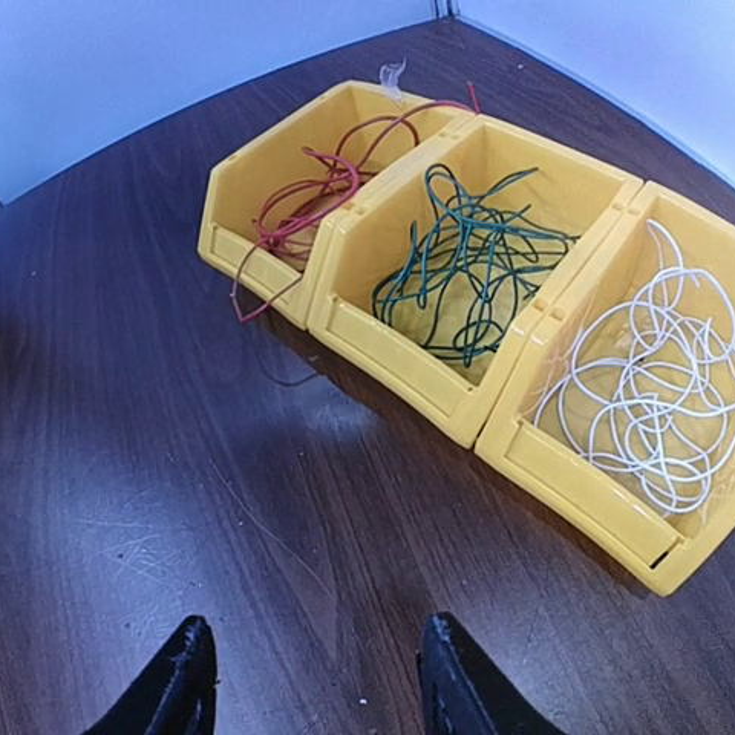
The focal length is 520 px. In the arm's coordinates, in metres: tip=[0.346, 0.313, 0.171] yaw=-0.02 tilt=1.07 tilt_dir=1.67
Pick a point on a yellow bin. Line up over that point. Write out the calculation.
Yellow bin: at (576, 195)
Where the gripper would land: (391, 672)
Offset right in the picture: about 0.149 m
Offset up in the picture: about 0.241 m
Picture right, in the arm's axes = (cos(yaw), sin(yaw)) = (cos(-0.02), sin(-0.02)) = (1.000, -0.020)
Picture up, in the arm's axes = (-sin(yaw), cos(yaw)) = (0.020, 1.000)
Move = offset right * picture right + offset up * picture up = 0.149 * (1.000, -0.020) + 0.241 * (0.020, 1.000) = (0.154, 0.238) m
New position = tip + move = (0.346, 0.313) + (0.154, 0.238) = (0.500, 0.551) m
Length of the move = sqrt(0.154^2 + 0.238^2) = 0.283 m
Lined up before moving (within 0.02 m)? 0.283 >= 0.02, so no
